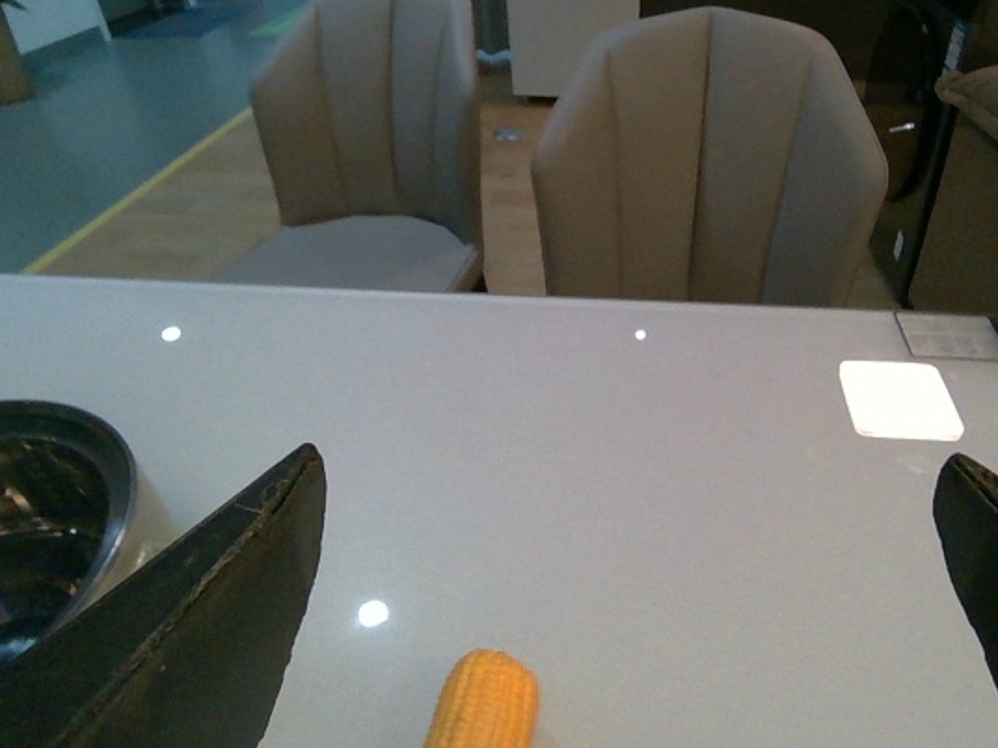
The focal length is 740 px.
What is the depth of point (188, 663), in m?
0.070
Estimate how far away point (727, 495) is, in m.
0.571
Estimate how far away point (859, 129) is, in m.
0.926
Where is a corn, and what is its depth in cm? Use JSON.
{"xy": [486, 709], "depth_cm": 37.4}
